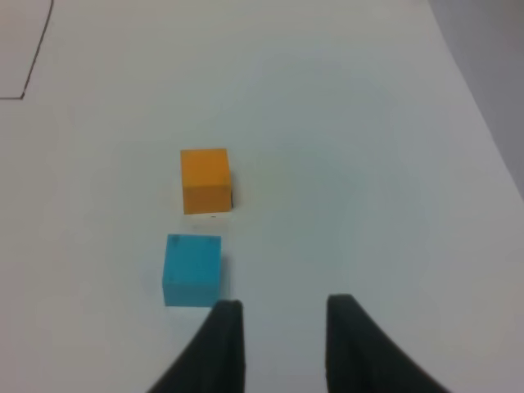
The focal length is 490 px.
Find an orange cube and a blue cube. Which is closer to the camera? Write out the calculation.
Orange cube: at (205, 178), depth ≈ 40.5 cm
Blue cube: at (192, 268), depth ≈ 35.7 cm
Compare the depths: 35.7 < 40.5
Closer: blue cube
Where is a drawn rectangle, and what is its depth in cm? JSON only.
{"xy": [24, 81], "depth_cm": 51.8}
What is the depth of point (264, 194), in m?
0.45
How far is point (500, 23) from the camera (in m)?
0.53
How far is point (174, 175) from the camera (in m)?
0.46
